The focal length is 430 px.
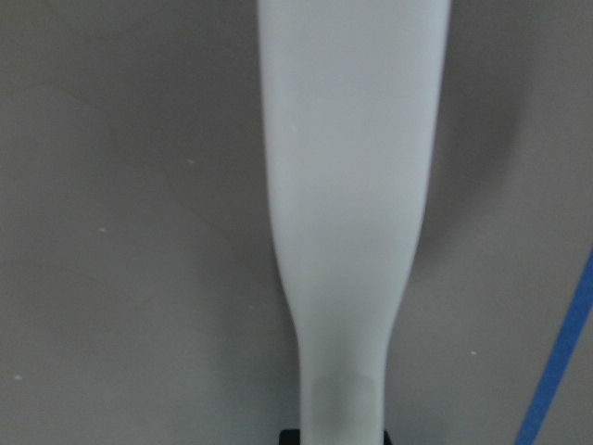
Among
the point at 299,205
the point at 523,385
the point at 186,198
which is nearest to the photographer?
the point at 299,205

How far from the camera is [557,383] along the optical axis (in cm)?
20.7

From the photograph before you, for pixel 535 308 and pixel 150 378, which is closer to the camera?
pixel 535 308

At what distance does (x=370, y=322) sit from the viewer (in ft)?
0.498

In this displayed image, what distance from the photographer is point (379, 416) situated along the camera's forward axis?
0.164 meters

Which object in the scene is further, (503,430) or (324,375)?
(503,430)

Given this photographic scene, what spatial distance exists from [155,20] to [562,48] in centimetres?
13.8

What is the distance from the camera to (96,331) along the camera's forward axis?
0.657 ft

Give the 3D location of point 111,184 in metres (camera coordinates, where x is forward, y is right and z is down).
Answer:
(0.169, -0.074, -0.014)

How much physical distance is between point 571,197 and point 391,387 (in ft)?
0.388

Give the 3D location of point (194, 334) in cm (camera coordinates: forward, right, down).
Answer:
(20.0, -4.8, 5.3)

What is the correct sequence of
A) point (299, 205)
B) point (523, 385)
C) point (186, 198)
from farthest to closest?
1. point (523, 385)
2. point (186, 198)
3. point (299, 205)

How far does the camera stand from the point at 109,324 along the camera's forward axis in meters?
0.198

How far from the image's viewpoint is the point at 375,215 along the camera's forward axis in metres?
0.138

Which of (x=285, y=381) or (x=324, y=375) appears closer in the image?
(x=324, y=375)

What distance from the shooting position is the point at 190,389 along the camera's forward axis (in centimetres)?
21.4

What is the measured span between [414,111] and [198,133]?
7.8 cm

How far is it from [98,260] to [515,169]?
0.569 feet

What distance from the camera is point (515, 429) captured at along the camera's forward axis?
0.724 feet

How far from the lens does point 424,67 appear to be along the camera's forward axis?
0.133 metres

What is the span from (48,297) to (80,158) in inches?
2.78

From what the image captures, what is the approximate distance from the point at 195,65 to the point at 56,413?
0.632 feet

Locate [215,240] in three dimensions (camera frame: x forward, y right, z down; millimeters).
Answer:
(179, -34, 8)
